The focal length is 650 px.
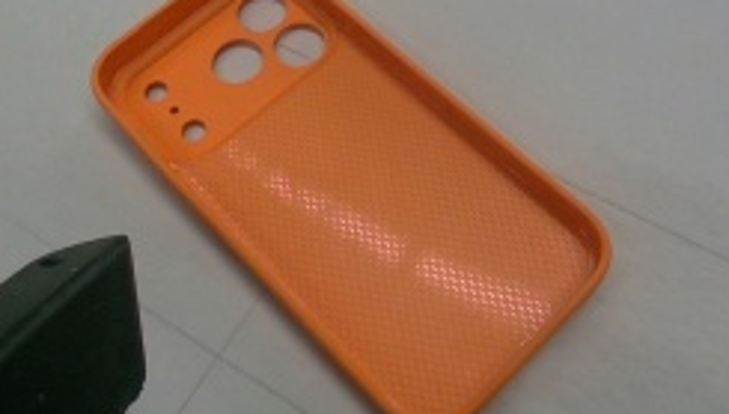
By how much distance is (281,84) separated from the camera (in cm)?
20.8

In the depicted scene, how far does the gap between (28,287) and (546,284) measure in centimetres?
13.1

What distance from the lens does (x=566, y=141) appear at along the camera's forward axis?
19.0 cm

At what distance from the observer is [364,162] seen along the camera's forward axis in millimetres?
194

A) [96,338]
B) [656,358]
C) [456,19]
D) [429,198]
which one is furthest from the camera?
[456,19]

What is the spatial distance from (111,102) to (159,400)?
95 millimetres

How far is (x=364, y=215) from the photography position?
0.614ft

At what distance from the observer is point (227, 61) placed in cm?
21.5

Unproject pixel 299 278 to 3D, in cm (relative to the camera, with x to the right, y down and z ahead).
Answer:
(-1.8, 2.0, 18.2)

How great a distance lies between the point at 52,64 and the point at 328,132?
101 millimetres

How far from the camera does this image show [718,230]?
0.568ft

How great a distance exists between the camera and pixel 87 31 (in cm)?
22.8

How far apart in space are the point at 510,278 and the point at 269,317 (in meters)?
0.07

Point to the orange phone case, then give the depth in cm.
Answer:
(349, 186), 19.1 cm

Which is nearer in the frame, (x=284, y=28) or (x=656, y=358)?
(x=656, y=358)

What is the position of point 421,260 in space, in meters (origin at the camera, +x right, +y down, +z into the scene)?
(0.016, 0.015, 0.180)

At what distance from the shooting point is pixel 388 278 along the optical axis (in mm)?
179

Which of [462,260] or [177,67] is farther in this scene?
[177,67]
